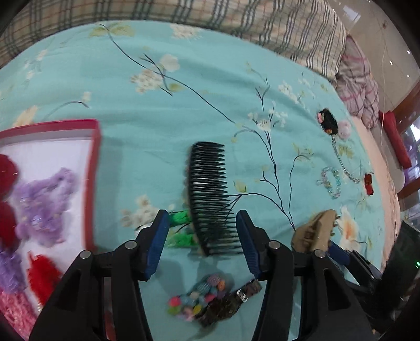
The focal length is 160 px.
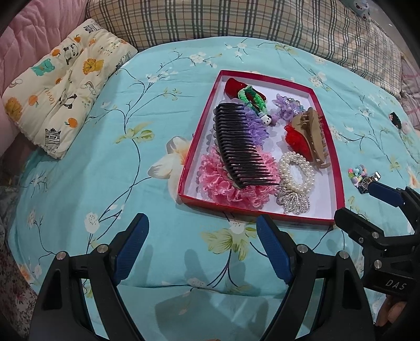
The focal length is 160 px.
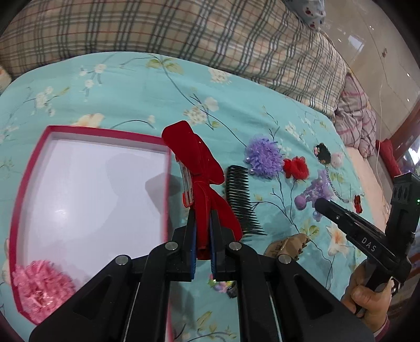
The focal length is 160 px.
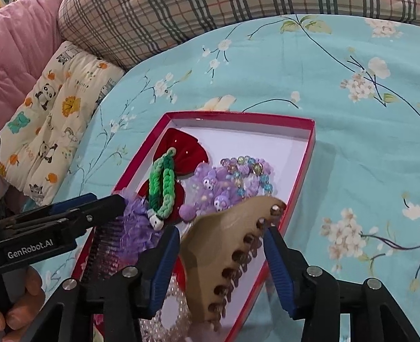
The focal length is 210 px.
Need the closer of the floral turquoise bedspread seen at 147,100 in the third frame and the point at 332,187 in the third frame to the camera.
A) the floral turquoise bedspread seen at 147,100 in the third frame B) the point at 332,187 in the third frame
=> A
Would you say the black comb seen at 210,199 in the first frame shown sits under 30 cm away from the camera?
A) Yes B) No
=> A
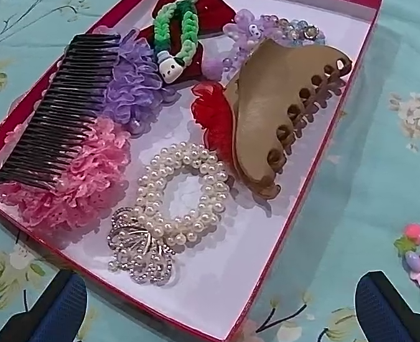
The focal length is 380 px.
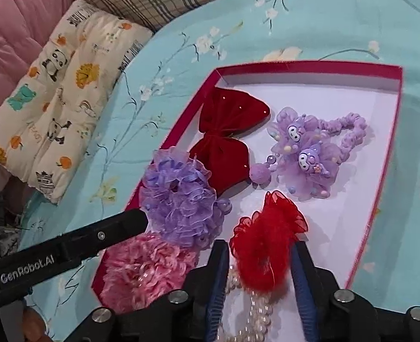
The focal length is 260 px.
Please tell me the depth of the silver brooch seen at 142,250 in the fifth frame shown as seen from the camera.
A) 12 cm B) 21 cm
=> B
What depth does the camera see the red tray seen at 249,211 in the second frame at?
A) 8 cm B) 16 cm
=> B
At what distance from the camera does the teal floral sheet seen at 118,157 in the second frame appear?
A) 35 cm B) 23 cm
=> B
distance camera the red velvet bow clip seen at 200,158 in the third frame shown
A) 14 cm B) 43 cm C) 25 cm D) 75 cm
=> A
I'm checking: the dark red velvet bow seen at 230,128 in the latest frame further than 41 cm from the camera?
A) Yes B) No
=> B
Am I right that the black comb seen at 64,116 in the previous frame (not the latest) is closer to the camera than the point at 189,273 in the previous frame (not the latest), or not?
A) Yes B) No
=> B
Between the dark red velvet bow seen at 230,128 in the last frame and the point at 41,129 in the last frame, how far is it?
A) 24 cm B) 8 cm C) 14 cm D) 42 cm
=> D
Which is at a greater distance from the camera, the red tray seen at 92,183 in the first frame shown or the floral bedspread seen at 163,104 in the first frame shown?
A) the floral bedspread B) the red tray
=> A
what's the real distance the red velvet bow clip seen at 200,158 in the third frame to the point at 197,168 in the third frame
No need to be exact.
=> 1 cm
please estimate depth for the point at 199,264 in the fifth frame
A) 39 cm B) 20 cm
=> B
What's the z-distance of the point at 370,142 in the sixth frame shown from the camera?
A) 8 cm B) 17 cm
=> B
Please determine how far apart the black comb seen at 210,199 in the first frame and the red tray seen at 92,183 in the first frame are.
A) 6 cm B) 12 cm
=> B
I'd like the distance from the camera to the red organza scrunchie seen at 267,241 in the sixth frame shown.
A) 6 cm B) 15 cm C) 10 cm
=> B
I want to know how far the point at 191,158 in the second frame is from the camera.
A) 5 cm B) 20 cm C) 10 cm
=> B
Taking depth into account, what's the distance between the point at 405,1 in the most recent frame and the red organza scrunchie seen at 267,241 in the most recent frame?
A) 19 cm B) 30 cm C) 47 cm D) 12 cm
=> B
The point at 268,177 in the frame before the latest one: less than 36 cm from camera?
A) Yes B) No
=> A
